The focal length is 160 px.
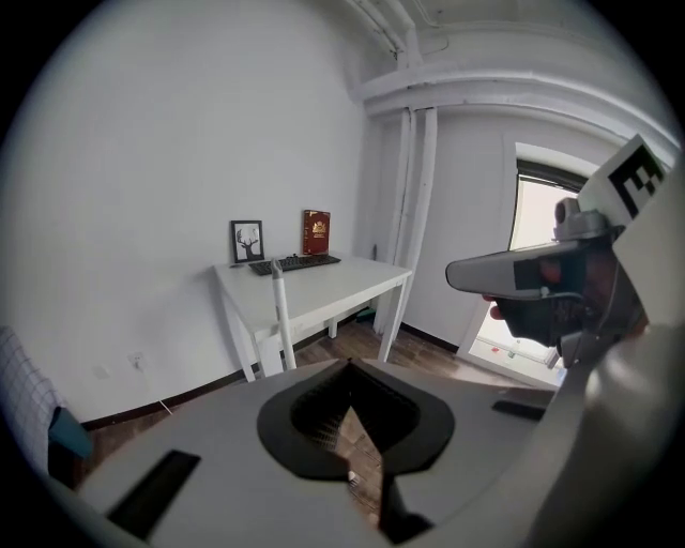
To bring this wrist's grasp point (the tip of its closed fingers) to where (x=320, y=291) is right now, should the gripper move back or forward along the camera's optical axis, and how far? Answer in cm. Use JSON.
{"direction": "forward", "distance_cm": 37.5}

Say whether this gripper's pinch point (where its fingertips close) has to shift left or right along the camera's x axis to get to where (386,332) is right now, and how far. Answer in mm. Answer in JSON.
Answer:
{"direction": "right", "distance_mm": 254}

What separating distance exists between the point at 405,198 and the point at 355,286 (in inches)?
36.10

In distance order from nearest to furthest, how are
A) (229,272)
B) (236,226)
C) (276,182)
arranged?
(229,272), (236,226), (276,182)

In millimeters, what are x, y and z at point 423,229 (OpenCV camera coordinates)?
(572, -338, 1088)

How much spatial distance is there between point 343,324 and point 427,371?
2.785 feet

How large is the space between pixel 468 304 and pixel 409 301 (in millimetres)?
516

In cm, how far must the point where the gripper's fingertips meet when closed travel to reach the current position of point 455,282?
10.1

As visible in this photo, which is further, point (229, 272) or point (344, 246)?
point (344, 246)

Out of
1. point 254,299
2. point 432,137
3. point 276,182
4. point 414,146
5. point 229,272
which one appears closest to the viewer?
point 254,299

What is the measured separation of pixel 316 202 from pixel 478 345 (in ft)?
6.08

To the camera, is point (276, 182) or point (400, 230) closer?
point (276, 182)

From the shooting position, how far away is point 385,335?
968 millimetres

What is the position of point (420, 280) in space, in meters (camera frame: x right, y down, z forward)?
(0.664, 0.044, 1.350)

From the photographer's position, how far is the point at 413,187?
3.483 ft

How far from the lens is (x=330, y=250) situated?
3.810 ft

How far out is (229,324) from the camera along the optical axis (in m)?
0.69

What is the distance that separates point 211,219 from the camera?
0.58 metres

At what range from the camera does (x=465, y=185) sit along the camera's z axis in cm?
95.2

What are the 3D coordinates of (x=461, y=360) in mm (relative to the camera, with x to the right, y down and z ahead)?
(1021, 736, 1138)

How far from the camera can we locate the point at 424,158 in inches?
37.12

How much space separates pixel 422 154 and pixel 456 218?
0.55 meters

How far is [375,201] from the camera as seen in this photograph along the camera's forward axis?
56.68 inches

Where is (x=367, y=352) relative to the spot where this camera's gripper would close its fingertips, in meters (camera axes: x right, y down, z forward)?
(0.178, 0.570, 1.125)

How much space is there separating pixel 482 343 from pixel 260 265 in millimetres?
1923

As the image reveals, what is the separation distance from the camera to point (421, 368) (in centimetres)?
108.0

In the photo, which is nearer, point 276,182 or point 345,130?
point 276,182
